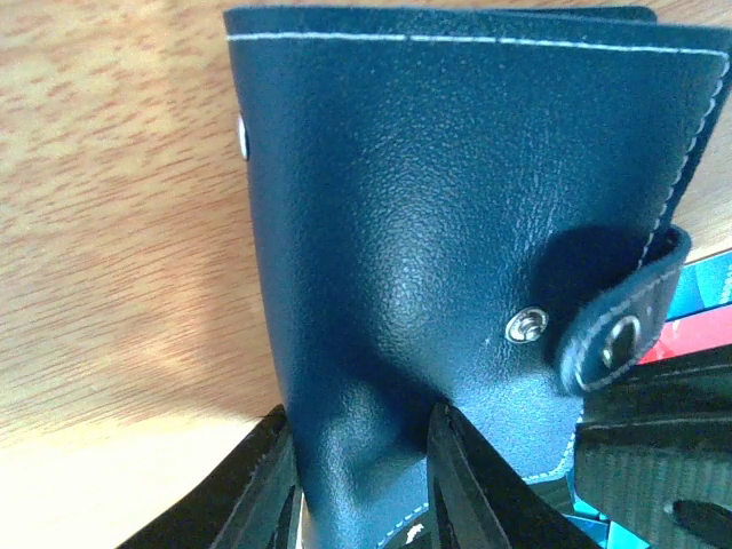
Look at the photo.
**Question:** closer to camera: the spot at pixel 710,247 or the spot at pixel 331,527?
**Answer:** When the spot at pixel 710,247 and the spot at pixel 331,527 are compared by distance to the camera, the closer is the spot at pixel 331,527.

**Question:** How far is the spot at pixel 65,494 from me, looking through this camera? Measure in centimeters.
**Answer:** The distance between the lens and the spot at pixel 65,494 is 9.3 cm.

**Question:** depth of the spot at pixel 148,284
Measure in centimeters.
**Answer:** The estimated depth of the spot at pixel 148,284 from the camera is 7.8 cm.

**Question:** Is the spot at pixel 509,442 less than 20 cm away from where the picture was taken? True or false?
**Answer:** True

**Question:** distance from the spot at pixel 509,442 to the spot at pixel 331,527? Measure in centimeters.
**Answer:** The distance separating the spot at pixel 509,442 and the spot at pixel 331,527 is roughly 4.3 cm.

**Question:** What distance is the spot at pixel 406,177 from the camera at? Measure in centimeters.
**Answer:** The image puts the spot at pixel 406,177 at a depth of 6.2 cm.

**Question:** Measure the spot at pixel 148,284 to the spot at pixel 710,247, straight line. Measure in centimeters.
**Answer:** distance from the spot at pixel 148,284 to the spot at pixel 710,247 is roughly 13.3 cm

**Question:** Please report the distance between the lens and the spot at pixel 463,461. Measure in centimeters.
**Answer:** The spot at pixel 463,461 is at a depth of 7.0 cm.

